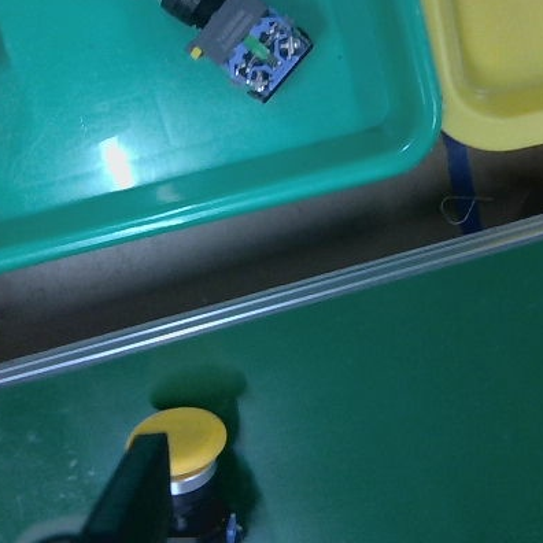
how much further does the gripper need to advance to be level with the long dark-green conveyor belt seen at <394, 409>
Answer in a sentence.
Along the gripper's pointing direction, the long dark-green conveyor belt seen at <394, 409> lies ahead of the fingertips by 10 centimeters.

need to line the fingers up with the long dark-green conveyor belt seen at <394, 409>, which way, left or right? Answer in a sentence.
To center on the long dark-green conveyor belt seen at <394, 409>, the arm must translate right.

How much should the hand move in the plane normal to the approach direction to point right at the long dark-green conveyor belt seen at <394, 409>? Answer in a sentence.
Aligning the claw with the long dark-green conveyor belt seen at <394, 409> in the gripper's frame takes 2 centimeters to the right and 3 centimeters down.

